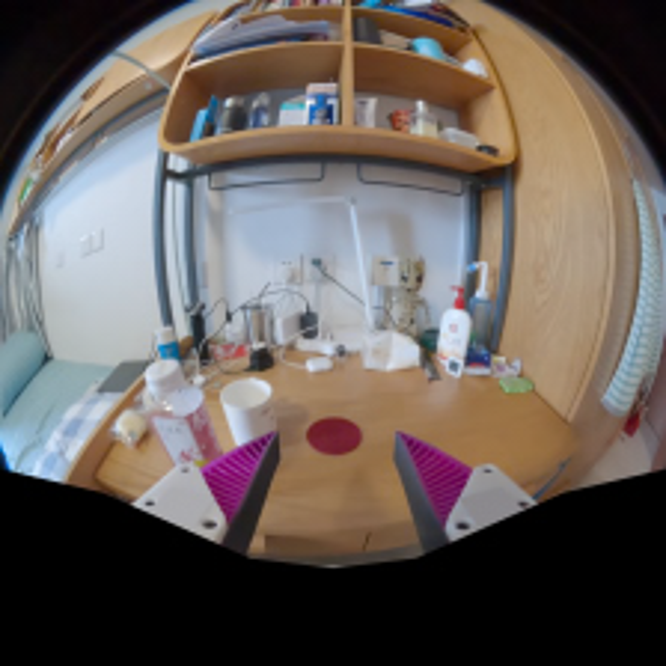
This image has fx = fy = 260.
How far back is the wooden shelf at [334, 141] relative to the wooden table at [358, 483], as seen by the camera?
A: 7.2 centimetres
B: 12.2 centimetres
B: 12.2 centimetres
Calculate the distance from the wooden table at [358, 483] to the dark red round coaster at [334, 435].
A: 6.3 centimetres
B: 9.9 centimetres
B: 9.9 centimetres
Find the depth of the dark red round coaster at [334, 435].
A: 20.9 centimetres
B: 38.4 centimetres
B: 38.4 centimetres
